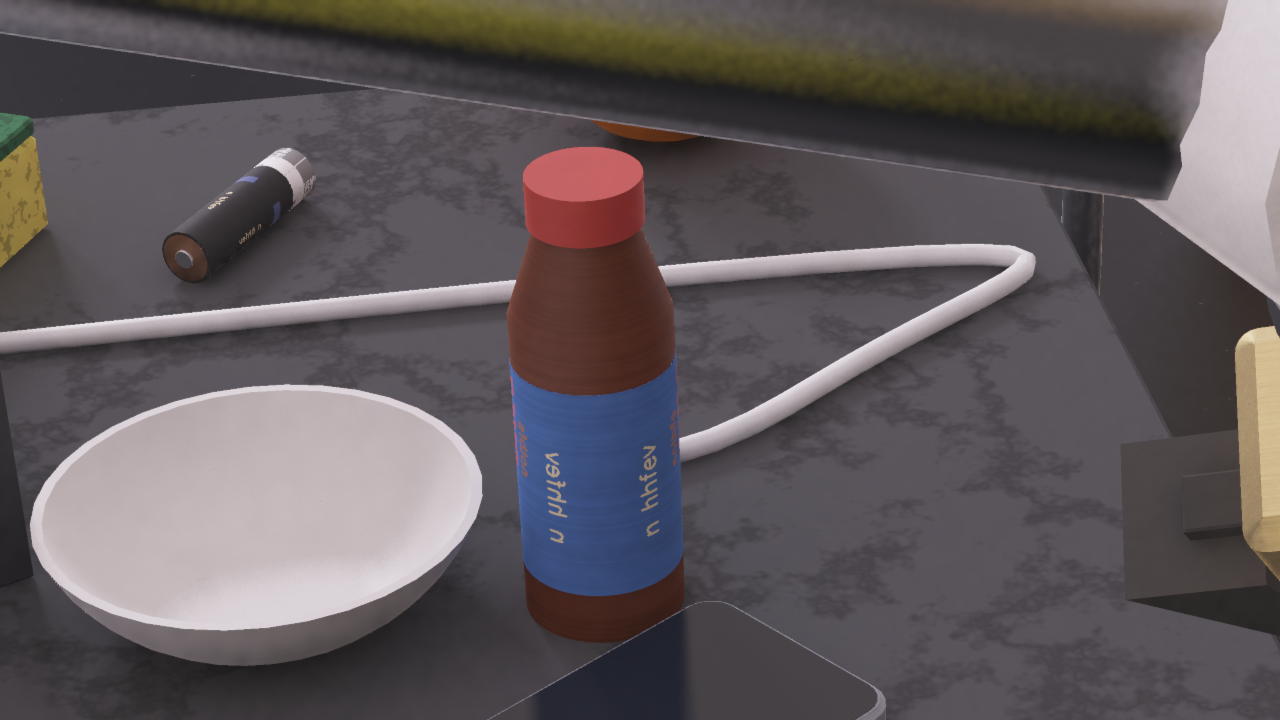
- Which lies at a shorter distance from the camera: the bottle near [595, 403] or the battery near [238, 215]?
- the bottle
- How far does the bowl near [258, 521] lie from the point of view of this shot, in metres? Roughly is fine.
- ~0.88 metres
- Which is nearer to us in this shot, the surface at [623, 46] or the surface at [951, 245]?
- the surface at [623, 46]
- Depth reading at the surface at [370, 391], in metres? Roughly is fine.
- ~0.95 metres
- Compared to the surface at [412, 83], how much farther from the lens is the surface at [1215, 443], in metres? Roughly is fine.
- ~0.21 metres
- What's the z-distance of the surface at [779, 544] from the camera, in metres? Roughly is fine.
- ~0.87 metres
